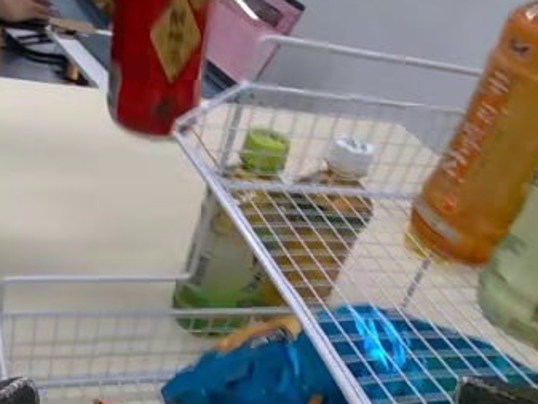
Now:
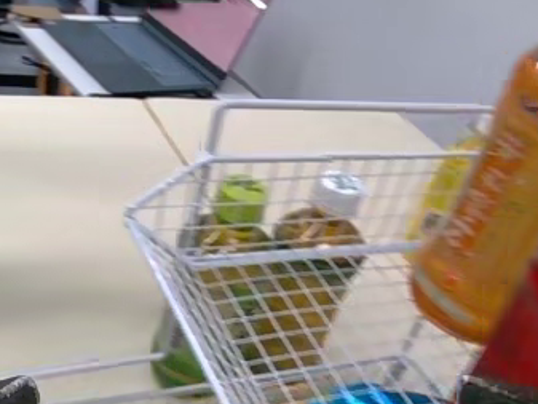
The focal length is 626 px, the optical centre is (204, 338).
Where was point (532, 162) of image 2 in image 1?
[516, 95]
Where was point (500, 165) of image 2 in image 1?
[490, 100]
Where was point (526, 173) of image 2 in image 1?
[511, 105]
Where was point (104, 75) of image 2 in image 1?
hidden
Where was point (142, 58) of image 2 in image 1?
hidden
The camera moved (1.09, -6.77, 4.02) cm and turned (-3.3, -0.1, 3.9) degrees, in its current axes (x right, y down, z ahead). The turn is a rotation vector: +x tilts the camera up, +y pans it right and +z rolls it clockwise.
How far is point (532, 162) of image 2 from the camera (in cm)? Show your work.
Same point in image 1: (516, 95)
Lens distortion: small
Without the rotation = (516, 95) rotated by (3.3, 0.1, -3.9) degrees = (506, 31)
Shift in y = 31 - 162 = -131 px
Pixels from centre = 31 - 338 = -307 px
Depth = (focal length · move down - pixels from centre · move ahead) / shift = (626 · (-6.77) - (-307) · 4.02) / (-131) = (-4238.02 - (-1234.14)) / (-131) = -3003.88 / (-131) = 22.9 cm
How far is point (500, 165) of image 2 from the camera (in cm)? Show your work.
Same point in image 1: (490, 100)
Lens distortion: small
Without the rotation = (490, 100) rotated by (3.3, 0.1, -3.9) degrees = (480, 38)
Shift in y = 38 - 165 = -127 px
Pixels from centre = 38 - 338 = -300 px
Depth = (focal length · move down - pixels from centre · move ahead) / shift = (626 · (-6.77) - (-300) · 4.02) / (-127) = (-4238.02 - (-1206)) / (-127) = -3032.02 / (-127) = 23.9 cm
